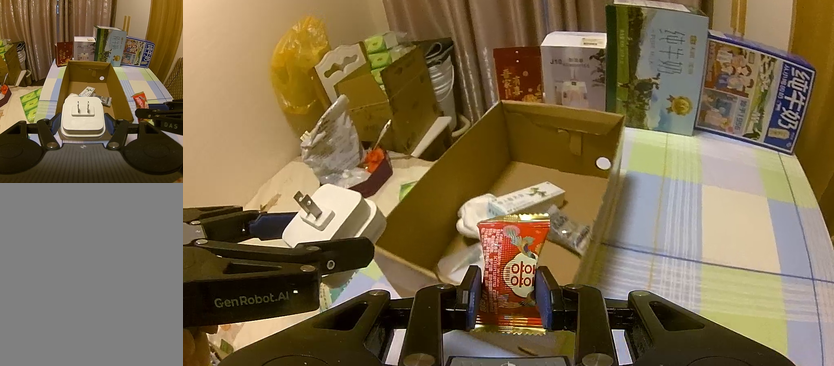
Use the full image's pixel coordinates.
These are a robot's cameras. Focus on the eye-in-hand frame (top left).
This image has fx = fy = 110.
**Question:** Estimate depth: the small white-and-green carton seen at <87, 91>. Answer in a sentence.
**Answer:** From the viewpoint of this photo, the small white-and-green carton seen at <87, 91> is 0.444 m away.

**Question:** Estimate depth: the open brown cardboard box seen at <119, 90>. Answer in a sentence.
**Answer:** From the viewpoint of this photo, the open brown cardboard box seen at <119, 90> is 0.381 m away.

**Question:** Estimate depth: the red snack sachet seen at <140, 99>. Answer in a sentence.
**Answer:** From the viewpoint of this photo, the red snack sachet seen at <140, 99> is 0.195 m away.

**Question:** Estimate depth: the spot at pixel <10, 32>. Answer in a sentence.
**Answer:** From the viewpoint of this photo, the spot at pixel <10, 32> is 1.088 m away.

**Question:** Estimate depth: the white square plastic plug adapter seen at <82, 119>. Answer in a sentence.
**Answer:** From the viewpoint of this photo, the white square plastic plug adapter seen at <82, 119> is 0.122 m away.

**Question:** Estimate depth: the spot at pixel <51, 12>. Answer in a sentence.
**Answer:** From the viewpoint of this photo, the spot at pixel <51, 12> is 1.053 m away.

